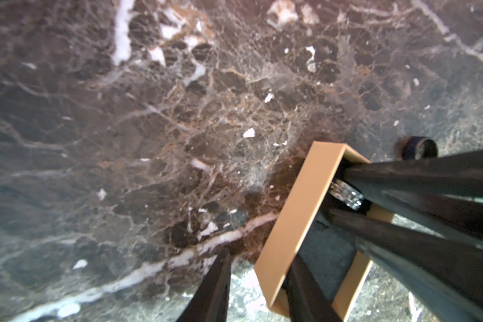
Does the box seen at 305,204 lie on the left-hand or right-hand side of the gripper? Answer in JSON.
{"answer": "right"}
Up or down in my own frame, to aim at the box seen at 305,204? Answer in JSON.
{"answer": "up"}
